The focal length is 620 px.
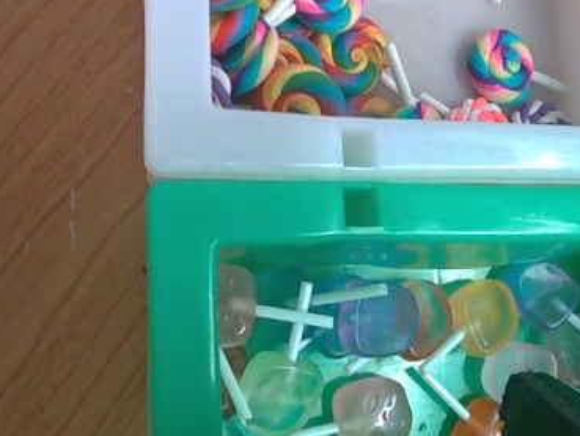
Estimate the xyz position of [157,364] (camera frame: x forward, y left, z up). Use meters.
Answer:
(0.089, 0.019, -0.021)

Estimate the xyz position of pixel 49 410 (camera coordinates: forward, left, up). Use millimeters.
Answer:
(154, 61, -49)

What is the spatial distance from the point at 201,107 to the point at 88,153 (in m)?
0.08

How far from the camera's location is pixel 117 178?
16.6cm

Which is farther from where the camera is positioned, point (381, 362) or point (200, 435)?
point (381, 362)

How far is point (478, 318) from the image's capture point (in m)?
0.19

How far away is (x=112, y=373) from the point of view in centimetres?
16.1

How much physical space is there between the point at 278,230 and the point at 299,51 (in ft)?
0.30

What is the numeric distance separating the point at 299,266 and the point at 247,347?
2.4cm

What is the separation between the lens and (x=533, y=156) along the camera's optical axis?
11.6 centimetres

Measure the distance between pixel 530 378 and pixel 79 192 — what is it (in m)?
0.12

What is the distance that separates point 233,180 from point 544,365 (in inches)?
5.49

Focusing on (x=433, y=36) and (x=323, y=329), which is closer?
(x=323, y=329)

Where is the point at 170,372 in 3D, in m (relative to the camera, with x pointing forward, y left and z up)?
(0.090, 0.018, -0.022)

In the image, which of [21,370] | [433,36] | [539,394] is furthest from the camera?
[433,36]

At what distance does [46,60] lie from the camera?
0.535 ft

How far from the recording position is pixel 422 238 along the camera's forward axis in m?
0.11

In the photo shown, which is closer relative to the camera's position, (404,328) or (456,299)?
(404,328)

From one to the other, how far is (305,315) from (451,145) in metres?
0.06

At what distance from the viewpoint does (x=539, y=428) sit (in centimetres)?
8.7

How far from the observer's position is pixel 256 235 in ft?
0.32

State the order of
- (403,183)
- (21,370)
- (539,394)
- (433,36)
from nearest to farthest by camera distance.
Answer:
(539,394)
(403,183)
(21,370)
(433,36)

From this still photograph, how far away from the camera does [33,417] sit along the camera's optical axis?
15.3cm
